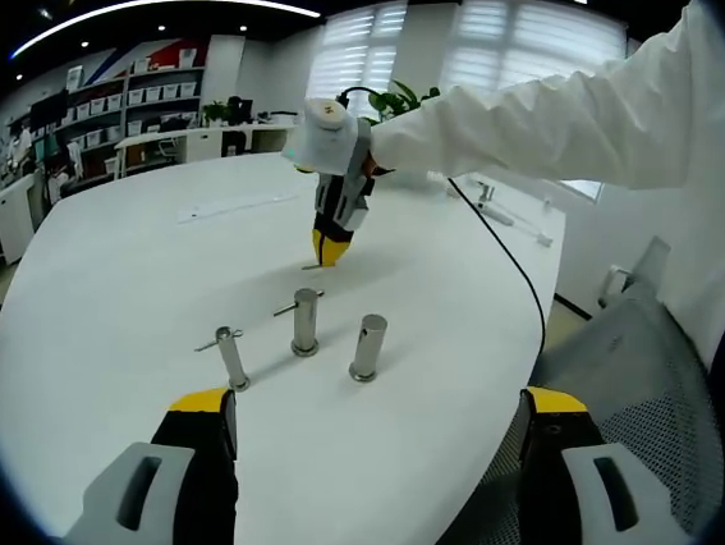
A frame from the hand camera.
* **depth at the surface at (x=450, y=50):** 189.0 centimeters.
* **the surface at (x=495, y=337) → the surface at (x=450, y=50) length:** 284.6 centimeters.
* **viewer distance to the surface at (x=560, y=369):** 23.4 centimeters.
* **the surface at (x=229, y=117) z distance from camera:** 268.7 centimeters.
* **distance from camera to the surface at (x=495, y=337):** 30.6 centimeters.
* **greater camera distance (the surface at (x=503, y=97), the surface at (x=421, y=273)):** The surface at (x=421, y=273).
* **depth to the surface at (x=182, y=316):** 24.7 centimeters.
